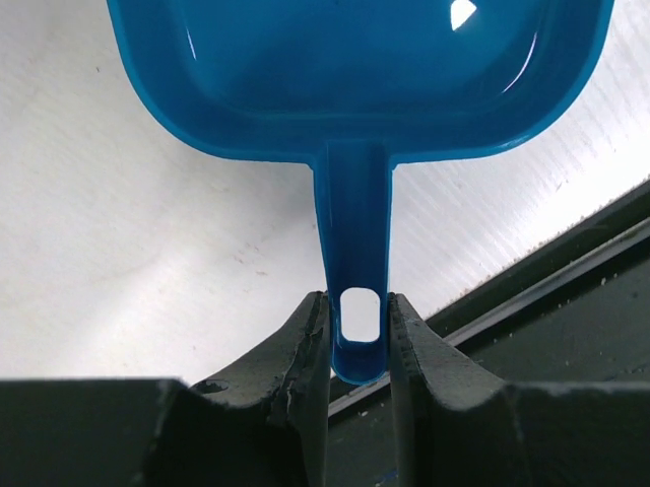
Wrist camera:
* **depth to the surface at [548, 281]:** 7.4 in
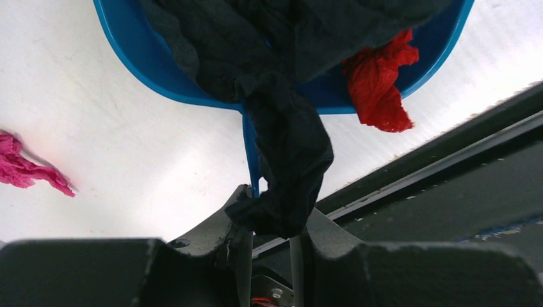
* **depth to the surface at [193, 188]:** 9.3 in
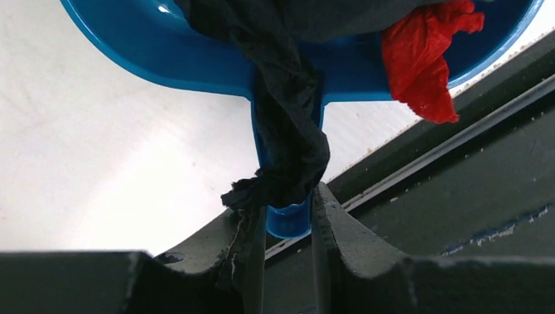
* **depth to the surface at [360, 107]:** 6.8 in
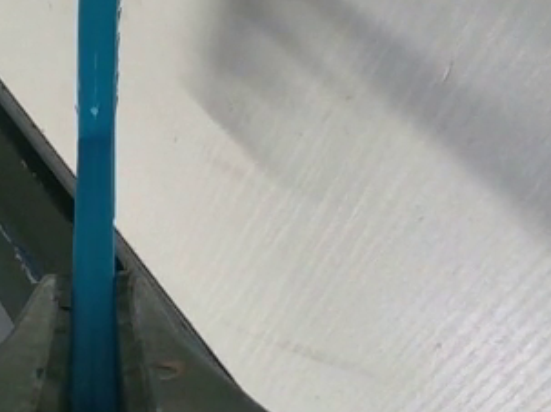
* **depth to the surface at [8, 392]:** 3.3 in
